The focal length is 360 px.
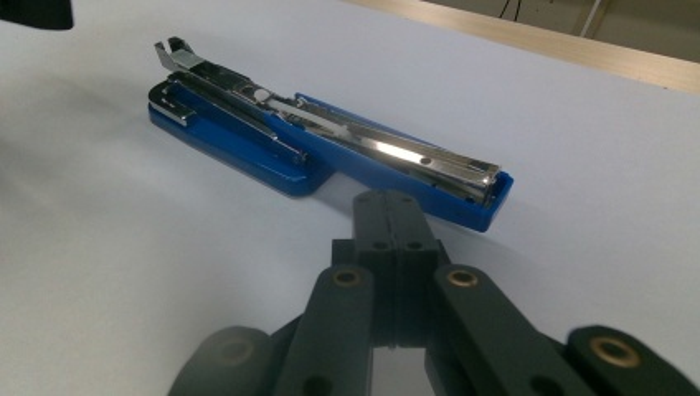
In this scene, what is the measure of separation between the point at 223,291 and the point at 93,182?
0.108m

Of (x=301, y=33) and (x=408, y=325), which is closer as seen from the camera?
(x=408, y=325)

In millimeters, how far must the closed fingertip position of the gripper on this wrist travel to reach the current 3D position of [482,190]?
41

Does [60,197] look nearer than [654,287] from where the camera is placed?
No

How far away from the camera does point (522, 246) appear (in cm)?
15.5

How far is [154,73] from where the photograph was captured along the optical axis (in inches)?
10.54

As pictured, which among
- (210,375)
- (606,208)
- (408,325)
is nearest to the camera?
(210,375)

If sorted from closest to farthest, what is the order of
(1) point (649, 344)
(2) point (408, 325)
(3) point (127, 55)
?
(2) point (408, 325) < (1) point (649, 344) < (3) point (127, 55)

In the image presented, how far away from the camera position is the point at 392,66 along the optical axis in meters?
0.263

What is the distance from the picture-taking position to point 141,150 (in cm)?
20.7

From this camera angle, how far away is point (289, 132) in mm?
170

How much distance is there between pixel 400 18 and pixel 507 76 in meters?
0.121

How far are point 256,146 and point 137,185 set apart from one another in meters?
0.066

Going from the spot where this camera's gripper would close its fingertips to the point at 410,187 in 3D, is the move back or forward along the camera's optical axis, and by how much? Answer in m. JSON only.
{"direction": "forward", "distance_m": 0.029}

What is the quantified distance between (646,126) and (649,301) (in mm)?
123

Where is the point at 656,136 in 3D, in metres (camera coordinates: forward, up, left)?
(0.202, 0.035, -0.174)

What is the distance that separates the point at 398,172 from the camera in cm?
14.2

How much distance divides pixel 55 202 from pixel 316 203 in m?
0.134

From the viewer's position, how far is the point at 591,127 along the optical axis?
0.208m

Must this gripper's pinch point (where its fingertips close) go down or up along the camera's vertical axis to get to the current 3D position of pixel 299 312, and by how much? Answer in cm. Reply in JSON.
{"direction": "down", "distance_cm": 3.8}

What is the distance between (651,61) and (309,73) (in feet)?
0.940

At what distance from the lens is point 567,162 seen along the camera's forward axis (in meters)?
0.190

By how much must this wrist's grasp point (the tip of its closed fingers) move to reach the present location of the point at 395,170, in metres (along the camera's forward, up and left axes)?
(0.031, 0.017, -0.009)

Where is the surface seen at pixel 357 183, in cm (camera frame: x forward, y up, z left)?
(18.3, 0.7, -0.4)

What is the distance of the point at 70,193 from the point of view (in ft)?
0.607

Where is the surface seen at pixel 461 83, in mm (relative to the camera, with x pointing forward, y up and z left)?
(245, 78, -77)

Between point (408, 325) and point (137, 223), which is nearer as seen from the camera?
point (408, 325)
